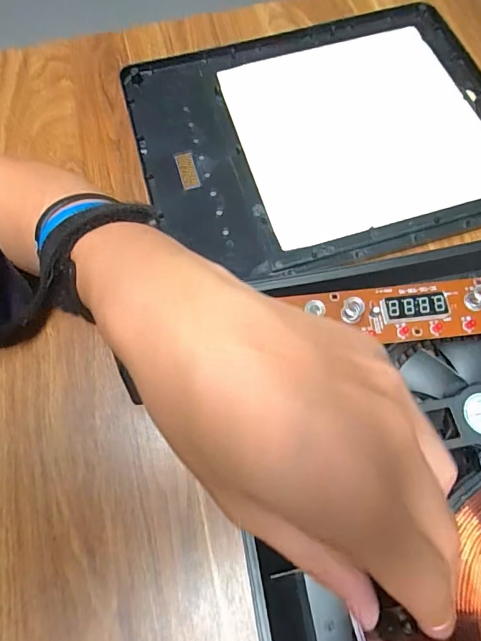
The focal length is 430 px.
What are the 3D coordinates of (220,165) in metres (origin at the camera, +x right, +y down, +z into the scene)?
(-0.019, -0.149, 0.402)

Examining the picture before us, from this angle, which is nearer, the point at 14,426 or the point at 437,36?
the point at 14,426

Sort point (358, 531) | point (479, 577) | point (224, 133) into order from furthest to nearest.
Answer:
point (224, 133) > point (479, 577) > point (358, 531)

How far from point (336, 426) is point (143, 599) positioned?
227 millimetres

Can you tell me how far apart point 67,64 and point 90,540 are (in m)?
0.48

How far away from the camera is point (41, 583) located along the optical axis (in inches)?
11.41

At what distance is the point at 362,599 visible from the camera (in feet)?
0.53

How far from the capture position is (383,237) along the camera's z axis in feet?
1.16

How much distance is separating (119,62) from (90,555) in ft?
1.58

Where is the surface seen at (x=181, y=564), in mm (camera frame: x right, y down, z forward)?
(-38, 157, 288)

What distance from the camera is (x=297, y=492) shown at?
12.8 centimetres

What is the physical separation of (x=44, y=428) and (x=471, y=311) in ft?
1.03

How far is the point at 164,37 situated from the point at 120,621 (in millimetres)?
546

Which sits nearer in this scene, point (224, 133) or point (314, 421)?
point (314, 421)

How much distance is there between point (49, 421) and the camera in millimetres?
327

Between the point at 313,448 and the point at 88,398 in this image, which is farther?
the point at 88,398

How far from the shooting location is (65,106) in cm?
45.4

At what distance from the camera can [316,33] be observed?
447 millimetres

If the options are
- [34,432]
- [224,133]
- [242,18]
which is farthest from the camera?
[242,18]

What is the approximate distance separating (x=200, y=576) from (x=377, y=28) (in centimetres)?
55.1

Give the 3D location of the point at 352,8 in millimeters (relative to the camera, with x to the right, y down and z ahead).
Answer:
(139, -389, 505)

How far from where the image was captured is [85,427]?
0.32 m

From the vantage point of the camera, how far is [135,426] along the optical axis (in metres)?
0.33
